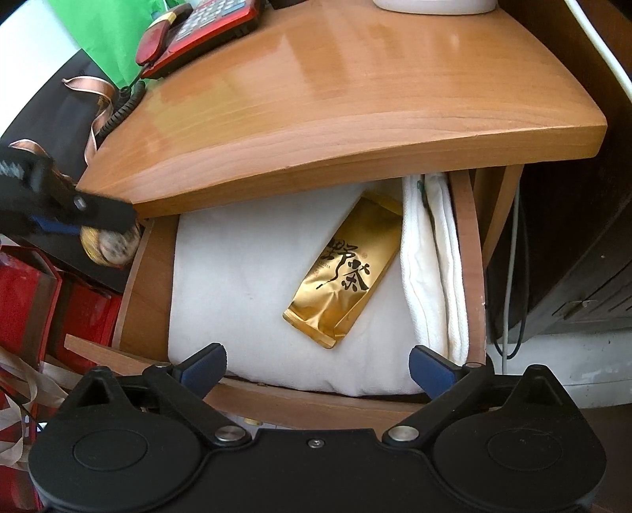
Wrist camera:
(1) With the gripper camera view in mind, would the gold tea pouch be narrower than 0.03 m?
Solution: no
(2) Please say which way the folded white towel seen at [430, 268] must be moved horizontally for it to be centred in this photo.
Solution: left
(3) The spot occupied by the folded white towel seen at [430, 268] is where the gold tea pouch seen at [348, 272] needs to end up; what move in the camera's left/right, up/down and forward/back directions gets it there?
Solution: right: 0.046 m, then up: 0.001 m, then back: 0.066 m
